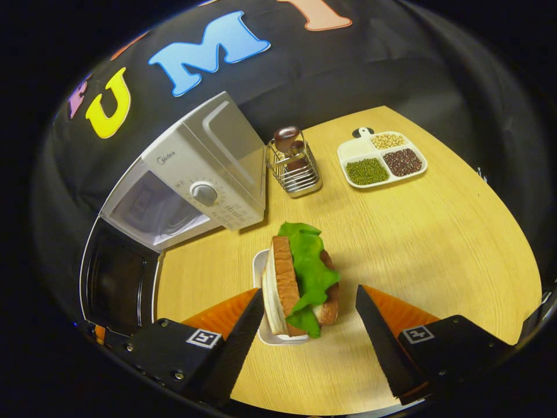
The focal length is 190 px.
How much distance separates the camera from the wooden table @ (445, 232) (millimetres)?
181 mm
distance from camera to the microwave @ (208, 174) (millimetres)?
254 mm
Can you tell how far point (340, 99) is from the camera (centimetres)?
44 cm
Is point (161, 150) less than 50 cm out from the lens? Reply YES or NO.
YES
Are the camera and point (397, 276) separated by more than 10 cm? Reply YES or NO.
YES
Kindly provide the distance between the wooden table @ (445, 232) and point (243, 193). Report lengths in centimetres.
33 cm
